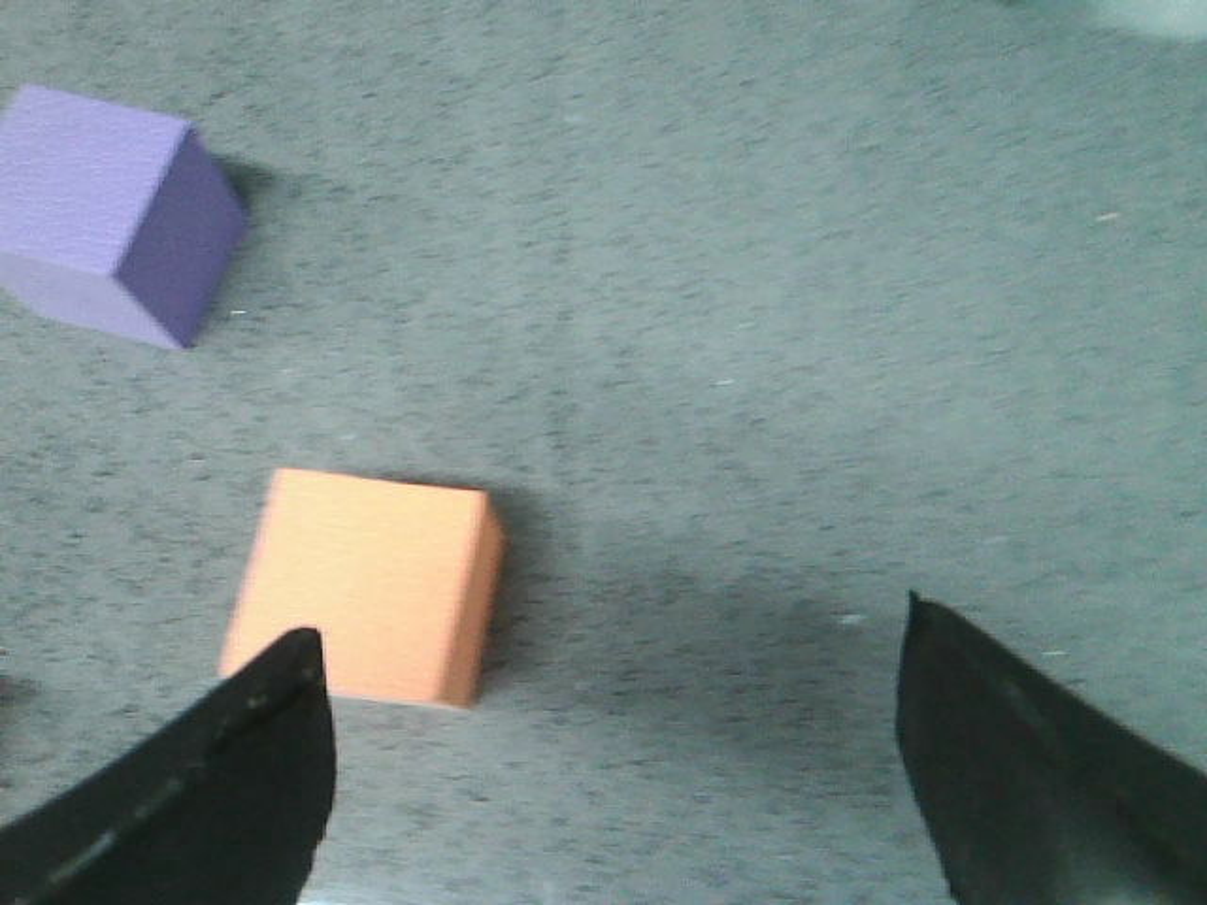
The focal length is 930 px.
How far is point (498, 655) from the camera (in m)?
0.312
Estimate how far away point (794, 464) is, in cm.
33.6
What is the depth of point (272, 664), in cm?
10.1
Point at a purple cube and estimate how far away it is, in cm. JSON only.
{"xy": [123, 225], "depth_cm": 29.5}
